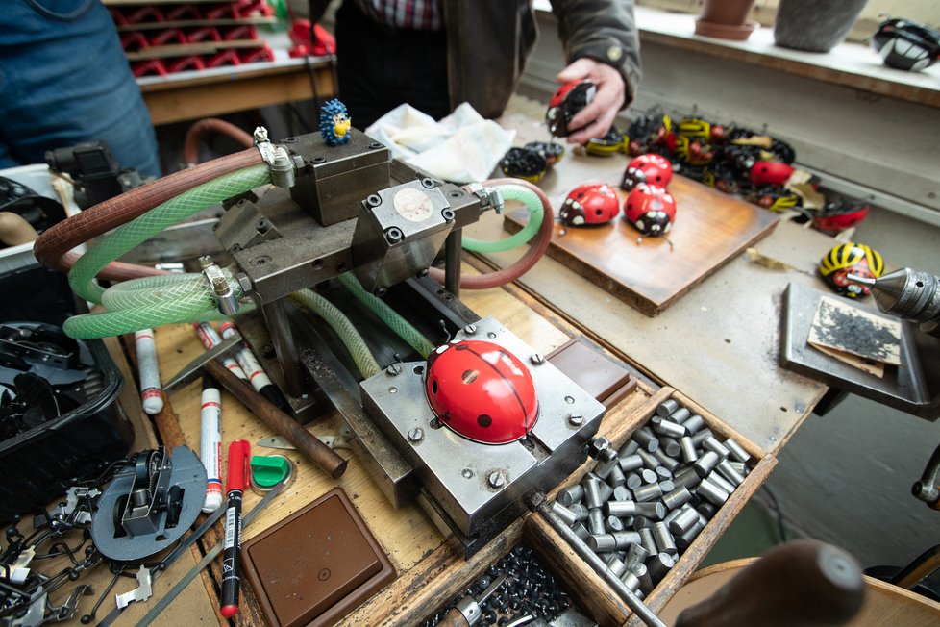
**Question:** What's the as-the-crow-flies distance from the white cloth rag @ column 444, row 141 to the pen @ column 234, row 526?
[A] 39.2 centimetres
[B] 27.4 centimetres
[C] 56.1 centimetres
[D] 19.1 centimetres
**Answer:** C

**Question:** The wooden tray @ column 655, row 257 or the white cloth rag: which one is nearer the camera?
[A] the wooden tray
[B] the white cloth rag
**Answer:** A

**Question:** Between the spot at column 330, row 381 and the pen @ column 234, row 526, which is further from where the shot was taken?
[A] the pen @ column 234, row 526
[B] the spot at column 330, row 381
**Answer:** B

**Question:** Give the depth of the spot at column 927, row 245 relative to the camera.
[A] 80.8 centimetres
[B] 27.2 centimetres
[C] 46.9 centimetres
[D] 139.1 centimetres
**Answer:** A

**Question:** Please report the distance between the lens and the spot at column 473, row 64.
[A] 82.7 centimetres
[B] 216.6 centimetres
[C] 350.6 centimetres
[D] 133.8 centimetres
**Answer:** A

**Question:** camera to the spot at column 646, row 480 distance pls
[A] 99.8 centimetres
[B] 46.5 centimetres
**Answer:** B

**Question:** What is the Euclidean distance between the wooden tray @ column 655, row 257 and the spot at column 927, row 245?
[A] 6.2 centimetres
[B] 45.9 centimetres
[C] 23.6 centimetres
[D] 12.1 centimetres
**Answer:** B

